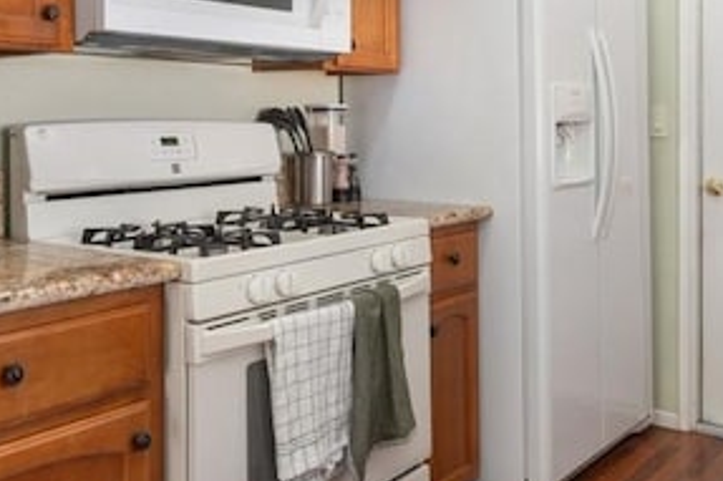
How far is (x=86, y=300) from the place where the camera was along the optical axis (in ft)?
5.53

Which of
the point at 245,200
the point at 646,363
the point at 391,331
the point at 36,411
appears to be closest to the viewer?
the point at 36,411

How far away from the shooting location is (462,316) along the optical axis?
2665 millimetres

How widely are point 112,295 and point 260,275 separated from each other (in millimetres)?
305

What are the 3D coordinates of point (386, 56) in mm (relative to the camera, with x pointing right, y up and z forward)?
(82, 584, 2730)

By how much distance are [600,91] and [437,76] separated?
551 millimetres

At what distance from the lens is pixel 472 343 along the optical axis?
107 inches

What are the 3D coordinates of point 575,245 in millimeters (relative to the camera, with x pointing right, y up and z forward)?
(685, -16, 2744)

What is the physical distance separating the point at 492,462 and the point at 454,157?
0.95 metres

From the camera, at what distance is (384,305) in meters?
2.16

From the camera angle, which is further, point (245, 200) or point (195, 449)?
point (245, 200)

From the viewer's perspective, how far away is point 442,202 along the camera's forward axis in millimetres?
2776

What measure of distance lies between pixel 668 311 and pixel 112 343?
2198mm

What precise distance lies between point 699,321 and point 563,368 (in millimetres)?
798

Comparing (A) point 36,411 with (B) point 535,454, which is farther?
(B) point 535,454

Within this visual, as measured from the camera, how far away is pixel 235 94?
271 centimetres

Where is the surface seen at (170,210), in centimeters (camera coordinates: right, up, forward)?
(-50, 9, 243)

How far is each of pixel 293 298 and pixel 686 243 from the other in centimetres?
177

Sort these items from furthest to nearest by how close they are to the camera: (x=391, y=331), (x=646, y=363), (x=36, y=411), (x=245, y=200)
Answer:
(x=646, y=363) → (x=245, y=200) → (x=391, y=331) → (x=36, y=411)

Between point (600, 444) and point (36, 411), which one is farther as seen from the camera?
point (600, 444)

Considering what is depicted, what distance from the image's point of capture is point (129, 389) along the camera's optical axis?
1782 mm

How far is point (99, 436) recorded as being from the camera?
5.68 ft

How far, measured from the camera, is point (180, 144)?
2.42m
